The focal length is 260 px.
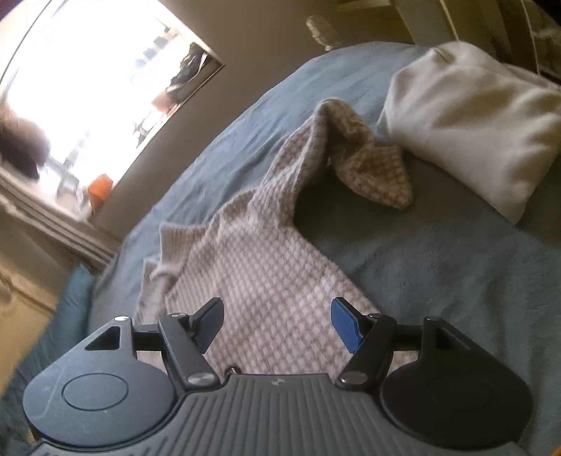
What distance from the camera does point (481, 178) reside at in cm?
18.3

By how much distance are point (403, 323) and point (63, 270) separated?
197.0 centimetres

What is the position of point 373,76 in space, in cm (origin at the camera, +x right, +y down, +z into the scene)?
(20.0, -35.2, 44.9)

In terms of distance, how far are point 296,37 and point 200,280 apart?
54.65 inches

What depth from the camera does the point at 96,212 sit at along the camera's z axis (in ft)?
5.10

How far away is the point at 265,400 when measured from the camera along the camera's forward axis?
0.172 ft

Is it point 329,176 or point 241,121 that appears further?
point 241,121

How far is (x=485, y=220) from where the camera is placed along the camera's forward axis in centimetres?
19.5

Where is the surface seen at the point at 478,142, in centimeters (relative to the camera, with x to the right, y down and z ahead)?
(19.0, -9.5, 18.3)

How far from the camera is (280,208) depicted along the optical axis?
1.118 feet

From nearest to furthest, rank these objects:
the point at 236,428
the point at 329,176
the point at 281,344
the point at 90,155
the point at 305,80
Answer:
1. the point at 236,428
2. the point at 281,344
3. the point at 329,176
4. the point at 305,80
5. the point at 90,155

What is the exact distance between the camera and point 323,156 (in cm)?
29.9

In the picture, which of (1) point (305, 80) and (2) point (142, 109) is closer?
(1) point (305, 80)

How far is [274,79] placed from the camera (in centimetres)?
125.2

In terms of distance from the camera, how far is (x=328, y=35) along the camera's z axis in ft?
2.30

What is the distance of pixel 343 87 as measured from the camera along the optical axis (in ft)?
1.61

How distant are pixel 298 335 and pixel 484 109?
1.029 ft

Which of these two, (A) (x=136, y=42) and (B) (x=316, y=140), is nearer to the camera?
(B) (x=316, y=140)

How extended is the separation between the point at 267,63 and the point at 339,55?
0.75m

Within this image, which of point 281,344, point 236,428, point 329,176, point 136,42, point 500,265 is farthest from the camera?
point 136,42

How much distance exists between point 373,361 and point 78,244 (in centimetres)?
186.9

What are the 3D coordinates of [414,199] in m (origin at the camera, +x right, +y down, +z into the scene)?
(0.149, -0.048, 0.259)

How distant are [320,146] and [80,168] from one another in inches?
99.33
